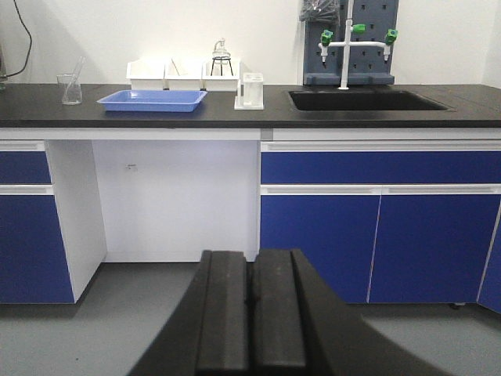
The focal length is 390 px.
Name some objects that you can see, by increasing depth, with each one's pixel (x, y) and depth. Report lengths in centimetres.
1. white plastic box: [252, 98], 130.9 cm
2. blue cabinet: [336, 233], 131.2 cm
3. blue cabinet: [429, 248], 133.6 cm
4. glass beaker: [69, 84], 134.0 cm
5. blue cabinet: [34, 267], 136.1 cm
6. blue plastic tray: [124, 100], 143.2 cm
7. white storage bin: [223, 77], 162.2 cm
8. black sink: [351, 99], 165.8 cm
9. white storage bin: [142, 74], 177.3 cm
10. blue pegboard drying rack: [368, 66], 179.8 cm
11. white storage bin: [180, 74], 184.3 cm

